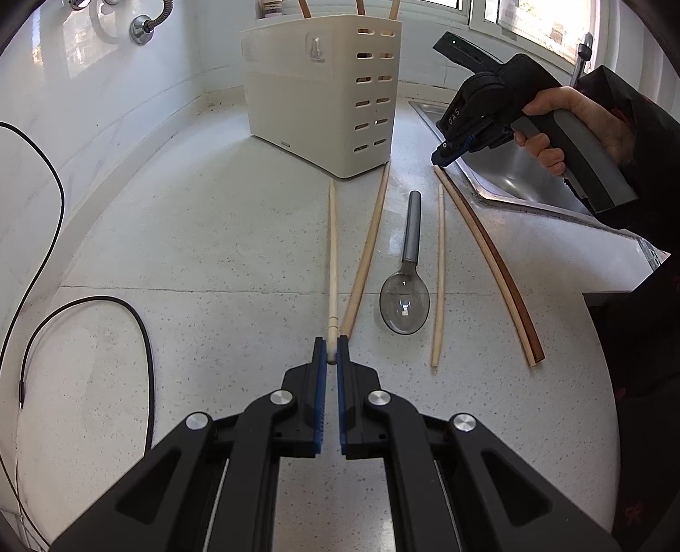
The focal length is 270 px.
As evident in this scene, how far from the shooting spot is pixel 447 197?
25.6 centimetres

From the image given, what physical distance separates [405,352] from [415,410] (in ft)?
0.28

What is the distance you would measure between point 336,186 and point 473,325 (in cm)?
18.1

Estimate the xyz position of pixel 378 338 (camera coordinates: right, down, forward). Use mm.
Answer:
(24, 38, 162)

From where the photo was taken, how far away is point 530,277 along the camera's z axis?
0.19 meters

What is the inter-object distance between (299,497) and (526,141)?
11.95 inches

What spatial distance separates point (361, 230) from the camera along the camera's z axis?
22.0 centimetres

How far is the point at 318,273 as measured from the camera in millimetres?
192

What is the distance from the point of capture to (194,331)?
0.16 m

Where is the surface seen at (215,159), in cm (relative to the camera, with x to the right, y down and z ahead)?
(-16.6, -15.6, 30.9)

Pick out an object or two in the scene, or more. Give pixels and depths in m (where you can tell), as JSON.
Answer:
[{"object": "cream utensil holder", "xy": [325, 89], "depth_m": 0.196}, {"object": "grey spoon", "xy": [406, 290], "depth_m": 0.173}, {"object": "tan chopstick", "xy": [369, 255], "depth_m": 0.201}, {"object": "black cable", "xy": [75, 303]}, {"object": "thin pale chopstick", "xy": [441, 276], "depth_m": 0.189}]

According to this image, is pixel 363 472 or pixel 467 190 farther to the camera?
pixel 467 190

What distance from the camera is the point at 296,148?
0.947 ft

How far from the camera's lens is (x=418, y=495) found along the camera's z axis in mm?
43

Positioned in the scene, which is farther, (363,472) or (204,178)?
(204,178)

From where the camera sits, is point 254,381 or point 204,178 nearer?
point 254,381

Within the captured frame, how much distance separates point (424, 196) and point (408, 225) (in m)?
0.06

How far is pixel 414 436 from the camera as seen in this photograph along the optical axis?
0.06 m
